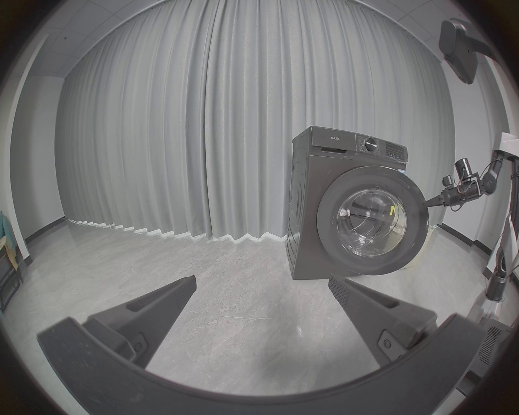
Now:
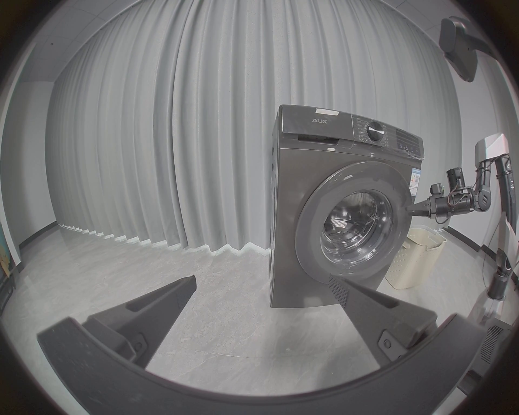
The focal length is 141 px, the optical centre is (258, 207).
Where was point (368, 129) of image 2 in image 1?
[366, 143]
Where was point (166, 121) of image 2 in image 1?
[199, 124]
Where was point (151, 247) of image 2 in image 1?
[174, 238]
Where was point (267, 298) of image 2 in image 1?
[289, 274]
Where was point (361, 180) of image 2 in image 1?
[361, 177]
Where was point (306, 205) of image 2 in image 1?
[325, 193]
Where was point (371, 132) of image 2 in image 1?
[368, 145]
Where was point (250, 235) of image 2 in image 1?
[267, 225]
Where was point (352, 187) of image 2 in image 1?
[354, 182]
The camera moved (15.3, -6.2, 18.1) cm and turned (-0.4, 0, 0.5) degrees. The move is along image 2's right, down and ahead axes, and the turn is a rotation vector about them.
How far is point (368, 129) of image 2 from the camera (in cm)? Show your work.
Match in image 1: (366, 143)
Lens distortion: too large to triangulate
Estimated depth ≈ 31.2 cm
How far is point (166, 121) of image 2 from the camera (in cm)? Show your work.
Match in image 1: (199, 124)
Lens distortion: too large to triangulate
Estimated depth ≈ 73.4 cm
